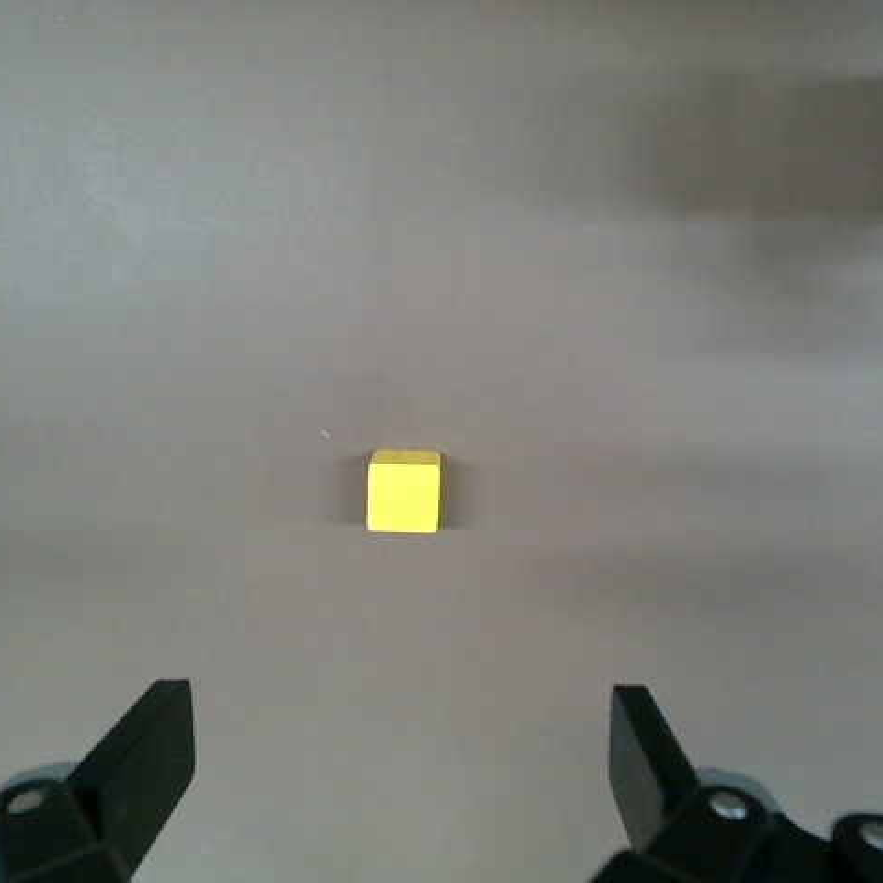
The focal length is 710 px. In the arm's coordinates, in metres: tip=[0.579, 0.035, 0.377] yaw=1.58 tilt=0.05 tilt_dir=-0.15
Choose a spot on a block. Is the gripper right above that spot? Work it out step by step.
Block: at (403, 477)
Spot straight below the gripper: (439, 441)
Gap right in the picture ≈ -0.024 m
Gap up in the picture ≈ -0.017 m
Picture right, in the arm's axes = (cos(yaw), sin(yaw)) = (cos(1.58), sin(1.58)) = (-0.009, 1.000)
Picture up, in the arm's axes = (-sin(yaw), cos(yaw)) = (-1.000, -0.009)
Move = gap right × picture right + gap up × picture up = -0.024 × (-0.009, 1.000) + (-0.017) × (-1.000, -0.009) = (0.017, -0.024) m
New position = tip + move = (0.579, 0.035) + (0.017, -0.024) = (0.596, 0.011) m
Distance to move = √(0.017² + (-0.024)²) = 0.029 m
Lined up (within 0.02 m)? 0.029 ≥ 0.02, so no
